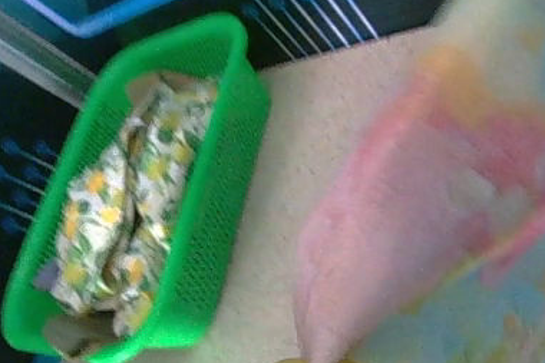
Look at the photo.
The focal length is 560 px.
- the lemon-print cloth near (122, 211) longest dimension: 24.3 centimetres
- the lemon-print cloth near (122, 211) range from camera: 51.2 centimetres
